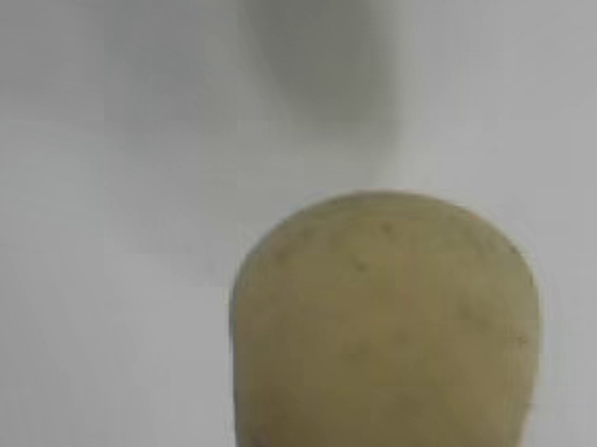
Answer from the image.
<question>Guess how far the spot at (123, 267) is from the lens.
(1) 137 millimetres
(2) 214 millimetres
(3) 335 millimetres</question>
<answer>2</answer>
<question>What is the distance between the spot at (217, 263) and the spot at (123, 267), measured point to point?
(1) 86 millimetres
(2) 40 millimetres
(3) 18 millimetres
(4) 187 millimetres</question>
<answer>3</answer>
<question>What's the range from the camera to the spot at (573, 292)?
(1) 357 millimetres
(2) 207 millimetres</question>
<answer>2</answer>
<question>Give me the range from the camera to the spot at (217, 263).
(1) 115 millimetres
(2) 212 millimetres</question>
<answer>2</answer>
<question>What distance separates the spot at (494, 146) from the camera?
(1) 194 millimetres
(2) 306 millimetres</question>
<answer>1</answer>
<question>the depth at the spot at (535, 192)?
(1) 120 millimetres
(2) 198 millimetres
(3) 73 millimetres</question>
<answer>2</answer>
